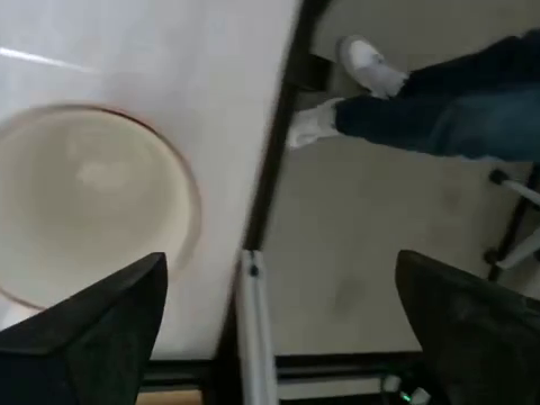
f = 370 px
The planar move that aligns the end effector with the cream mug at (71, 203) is 0.081 metres to the left and 0.007 metres up.
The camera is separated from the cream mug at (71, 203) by 0.145 metres.
